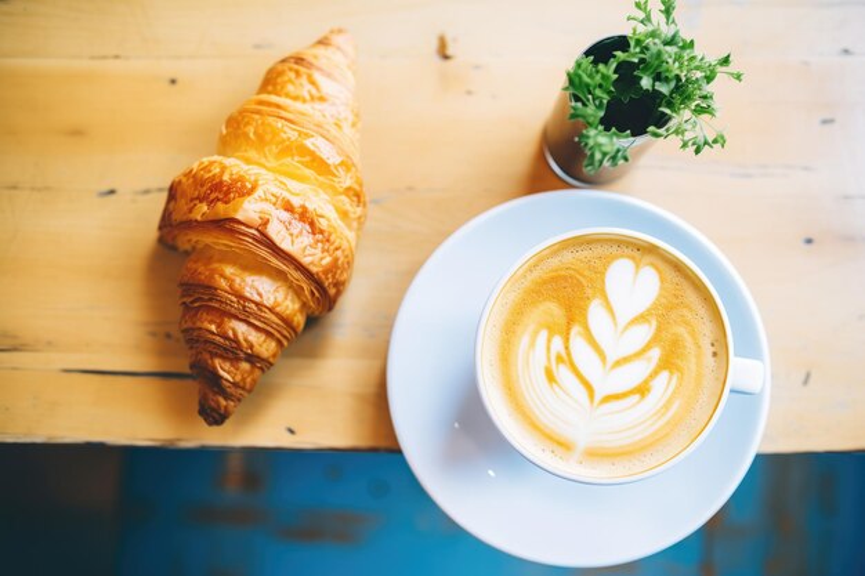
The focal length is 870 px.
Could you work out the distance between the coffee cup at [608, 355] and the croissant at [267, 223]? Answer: 0.142 metres
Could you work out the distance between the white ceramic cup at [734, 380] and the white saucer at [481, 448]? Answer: 0.105 metres
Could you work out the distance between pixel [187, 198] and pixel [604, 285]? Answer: 0.171 metres
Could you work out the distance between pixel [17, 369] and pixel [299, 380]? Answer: 0.128 metres
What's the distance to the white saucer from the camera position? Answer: 0.363 metres
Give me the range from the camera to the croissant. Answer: 0.338 metres
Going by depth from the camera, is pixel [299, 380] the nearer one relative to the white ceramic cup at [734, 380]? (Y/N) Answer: N
